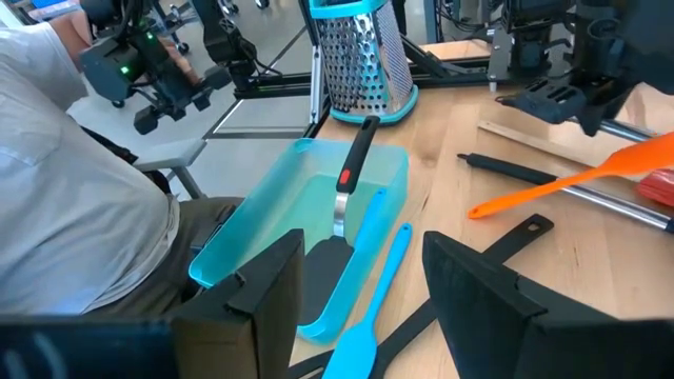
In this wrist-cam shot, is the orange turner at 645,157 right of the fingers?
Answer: yes
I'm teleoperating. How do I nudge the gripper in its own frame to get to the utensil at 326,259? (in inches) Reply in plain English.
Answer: Measured from the fingertips in the gripper frame, the utensil at 326,259 lies 0.8 in to the left, 6.8 in down and 10.4 in forward.
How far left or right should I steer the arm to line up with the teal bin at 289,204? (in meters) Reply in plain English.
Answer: I need to move sideways to line up with the teal bin at 289,204, and the move is 0.083 m to the left.
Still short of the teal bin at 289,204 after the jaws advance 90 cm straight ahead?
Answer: no
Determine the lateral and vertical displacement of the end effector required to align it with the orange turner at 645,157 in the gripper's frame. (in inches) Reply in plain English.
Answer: To center the orange turner at 645,157 on the tool axis, the gripper moves 10.6 in to the right and 1.0 in down.
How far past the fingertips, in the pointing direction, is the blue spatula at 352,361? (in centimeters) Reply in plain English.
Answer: To be level with the blue spatula at 352,361, the gripper must still advance 14.5 cm.
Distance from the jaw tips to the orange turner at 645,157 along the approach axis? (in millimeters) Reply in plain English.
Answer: To be level with the orange turner at 645,157, the gripper must still advance 200 mm.
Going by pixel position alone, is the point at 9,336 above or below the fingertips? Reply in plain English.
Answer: In the frame, the point at 9,336 is below the fingertips.
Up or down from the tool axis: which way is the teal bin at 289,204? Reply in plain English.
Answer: In gripper coordinates, the vertical direction toward the teal bin at 289,204 is down.
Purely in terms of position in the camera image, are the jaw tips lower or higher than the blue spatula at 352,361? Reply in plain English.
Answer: The jaw tips are higher in the camera image.
